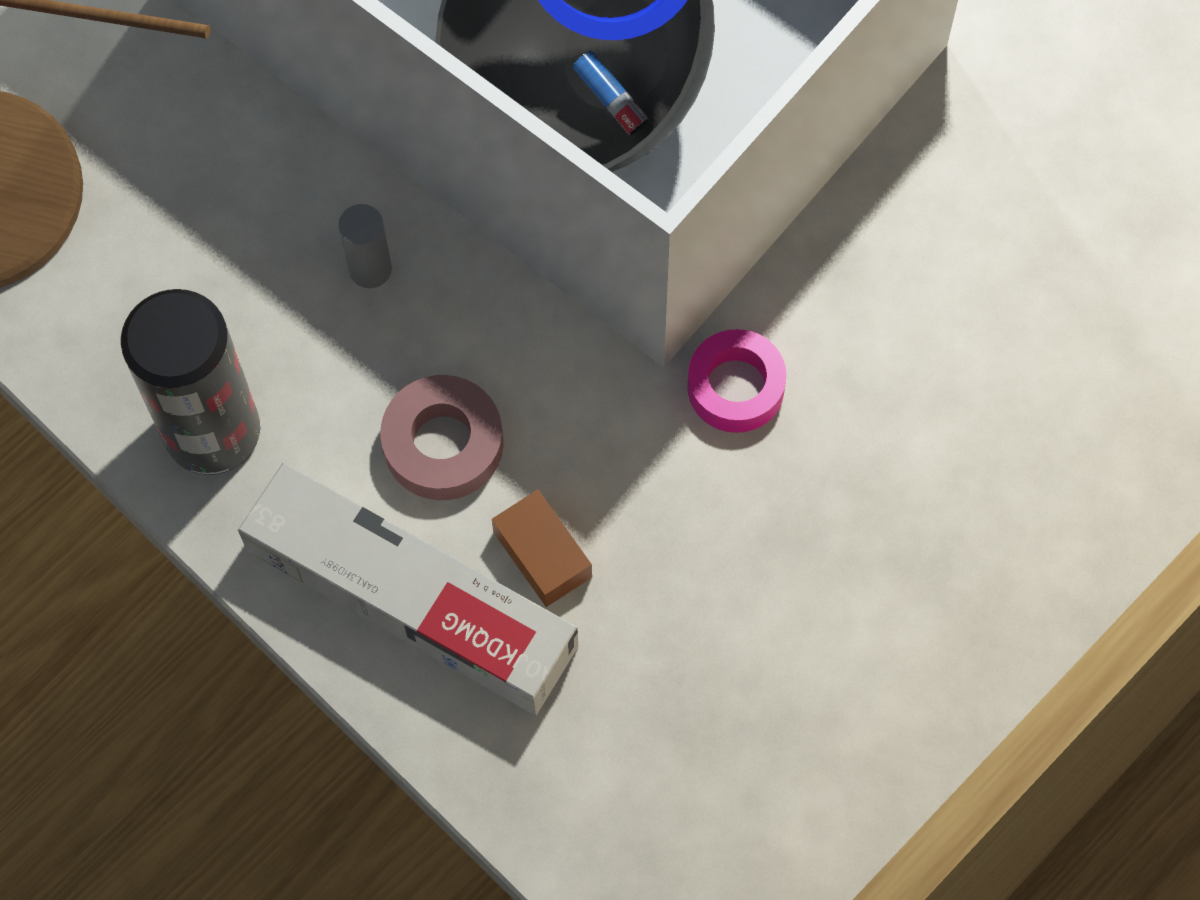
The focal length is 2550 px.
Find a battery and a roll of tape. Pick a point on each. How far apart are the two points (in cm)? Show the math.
Battery: at (610, 92), depth ≈ 140.2 cm
Roll of tape: at (746, 352), depth ≈ 138.9 cm
Offset in the image plane ≈ 16.1 cm
Depth offset = 140.2 − 138.9 = 1.3 cm
Distance = √(offset in the image plane² + depth offset²) = √(16.1² + 1.3²) = 16.2 cm
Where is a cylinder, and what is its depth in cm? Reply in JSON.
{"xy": [365, 245], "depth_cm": 136.8}
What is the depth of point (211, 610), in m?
2.128
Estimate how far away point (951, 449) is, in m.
1.383
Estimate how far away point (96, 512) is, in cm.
215.9
